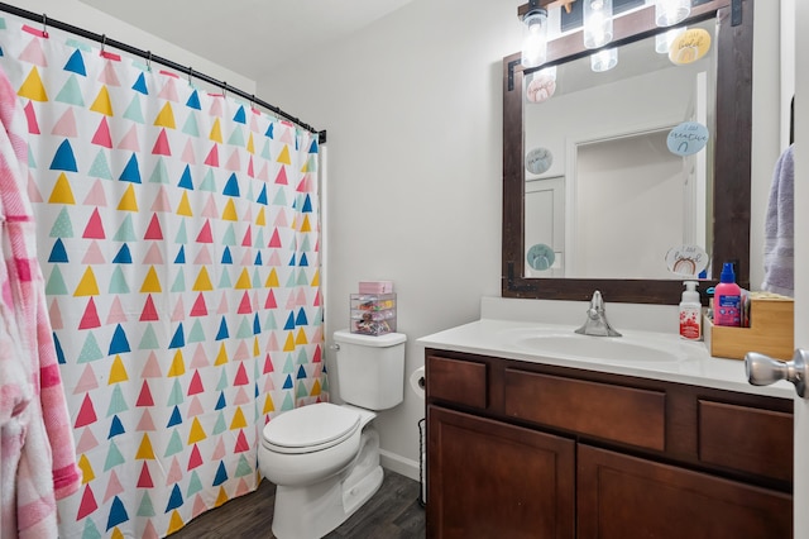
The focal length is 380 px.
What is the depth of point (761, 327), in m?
0.918
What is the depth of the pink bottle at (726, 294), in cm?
99.7
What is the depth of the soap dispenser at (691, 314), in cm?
117.2
